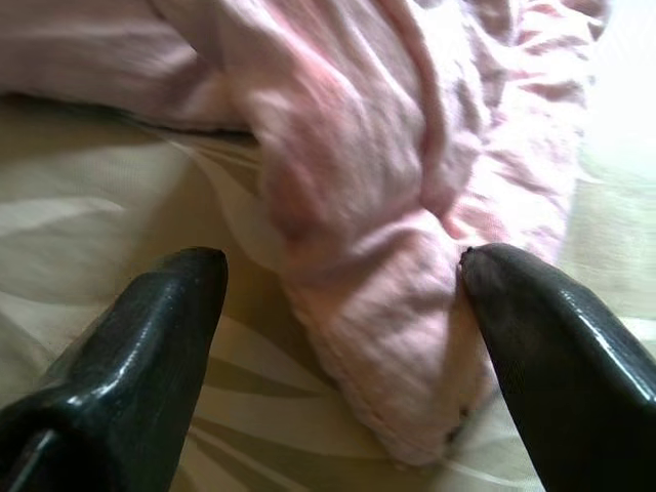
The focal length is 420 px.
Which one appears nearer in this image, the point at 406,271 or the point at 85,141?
the point at 406,271

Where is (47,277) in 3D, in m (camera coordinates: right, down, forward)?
(-0.078, 0.010, 0.114)

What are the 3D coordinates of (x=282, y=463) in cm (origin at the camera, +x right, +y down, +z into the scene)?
(-1.0, 5.5, 10.0)

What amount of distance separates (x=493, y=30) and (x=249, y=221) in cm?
9.9

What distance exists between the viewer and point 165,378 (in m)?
0.064

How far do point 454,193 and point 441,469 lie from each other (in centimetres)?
6.9

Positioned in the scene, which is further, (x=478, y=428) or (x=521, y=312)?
(x=478, y=428)

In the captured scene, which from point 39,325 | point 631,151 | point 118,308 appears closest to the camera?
point 118,308

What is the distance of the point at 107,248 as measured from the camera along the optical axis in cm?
11.7

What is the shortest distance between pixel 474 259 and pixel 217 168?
8.0cm

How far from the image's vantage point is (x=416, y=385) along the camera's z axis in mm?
88

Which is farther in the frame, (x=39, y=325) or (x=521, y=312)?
(x=39, y=325)

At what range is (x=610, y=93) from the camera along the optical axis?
0.185m

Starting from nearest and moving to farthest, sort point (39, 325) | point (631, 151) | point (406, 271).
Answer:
point (406, 271), point (39, 325), point (631, 151)

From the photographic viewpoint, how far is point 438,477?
0.098 m

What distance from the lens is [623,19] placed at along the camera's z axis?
21.6 cm

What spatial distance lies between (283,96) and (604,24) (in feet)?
0.707

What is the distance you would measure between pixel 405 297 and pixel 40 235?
10.5cm

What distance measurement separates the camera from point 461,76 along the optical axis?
0.336ft

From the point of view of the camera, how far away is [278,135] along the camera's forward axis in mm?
69

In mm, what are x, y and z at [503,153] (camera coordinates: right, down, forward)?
(57, -28, 126)

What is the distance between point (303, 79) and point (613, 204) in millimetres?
141

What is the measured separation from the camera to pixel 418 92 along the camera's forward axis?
84 mm
